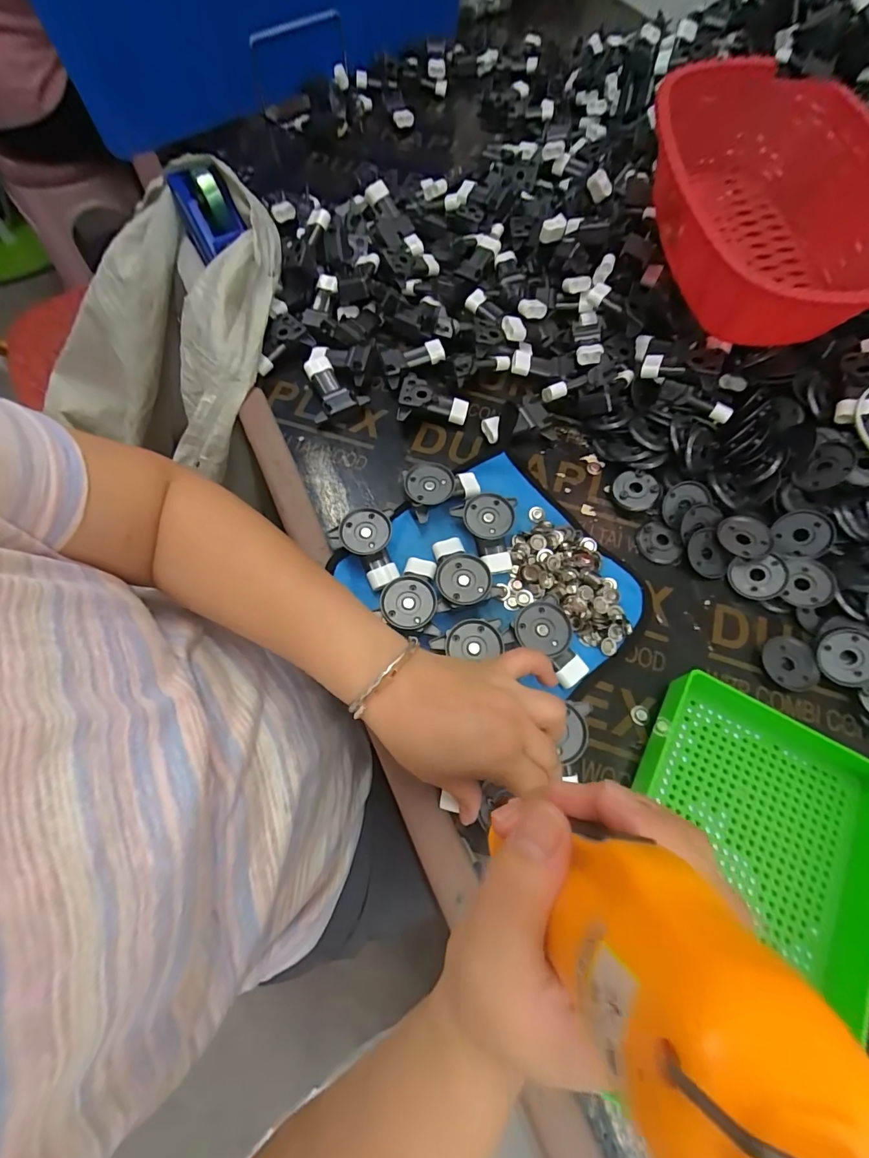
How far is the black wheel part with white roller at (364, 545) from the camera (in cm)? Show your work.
Edges: (350, 512), (397, 579)
Physical size: about 6.8 cm
Size in pixels = sqrt((397 - 350)^2 + (579 - 512)^2) = 82 px
Focal length: about 460 px
Depth = focal length * physical size / size in pixels = 460 * 6.8 / 82 = 38.1 cm
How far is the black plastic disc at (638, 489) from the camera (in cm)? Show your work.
Edges: (610, 491), (660, 491)
Physical size: about 4.5 cm
Size in pixels = 660 - 610 = 50 px
Depth = focal length * physical size / size in pixels = 460 * 4.5 / 50 = 41.4 cm
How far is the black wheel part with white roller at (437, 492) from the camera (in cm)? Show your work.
Edges: (410, 504), (473, 473)
Physical size: about 6.3 cm
Size in pixels = sqrt((473 - 410)^2 + (504 - 473)^2) = 70 px
Depth = focal length * physical size / size in pixels = 460 * 6.3 / 70 = 41.4 cm
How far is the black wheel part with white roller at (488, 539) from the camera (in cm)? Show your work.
Edges: (492, 493), (492, 574)
Physical size: about 6.9 cm
Size in pixels = 574 - 493 = 81 px
Depth = focal length * physical size / size in pixels = 460 * 6.9 / 81 = 39.2 cm
